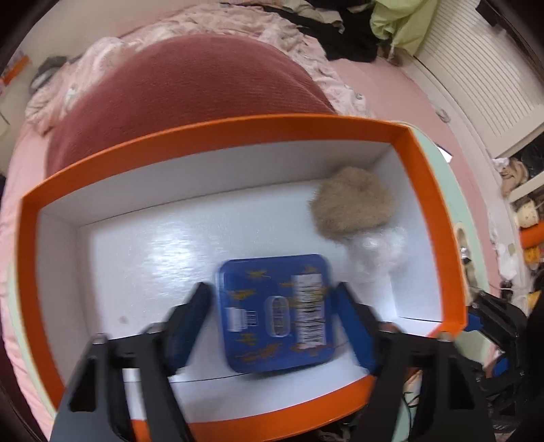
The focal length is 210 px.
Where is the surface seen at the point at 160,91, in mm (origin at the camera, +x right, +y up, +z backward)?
(-90, 114, -125)

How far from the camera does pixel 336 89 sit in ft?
1.323

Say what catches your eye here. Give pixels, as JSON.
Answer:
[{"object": "beige fluffy ball", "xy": [352, 202]}, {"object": "blue flat tin", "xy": [275, 312]}, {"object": "orange box", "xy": [217, 131]}]

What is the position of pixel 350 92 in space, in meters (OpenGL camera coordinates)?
(0.190, 0.335, -0.399)

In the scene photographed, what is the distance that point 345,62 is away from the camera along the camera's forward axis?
20.64 inches

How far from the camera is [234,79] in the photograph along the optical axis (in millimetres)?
140

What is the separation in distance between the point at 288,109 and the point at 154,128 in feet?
0.349

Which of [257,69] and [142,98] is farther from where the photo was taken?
[257,69]

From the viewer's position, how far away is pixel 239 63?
0.143 m

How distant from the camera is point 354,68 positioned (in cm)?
51.8

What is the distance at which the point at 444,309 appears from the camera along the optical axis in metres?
0.096

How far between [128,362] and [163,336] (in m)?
0.020

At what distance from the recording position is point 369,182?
13.5 centimetres

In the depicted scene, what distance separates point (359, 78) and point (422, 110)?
28.4cm

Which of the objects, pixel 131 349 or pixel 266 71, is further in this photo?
pixel 266 71

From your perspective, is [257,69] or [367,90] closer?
[257,69]

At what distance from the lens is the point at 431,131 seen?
1.637 feet

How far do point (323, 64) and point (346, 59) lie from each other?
186mm
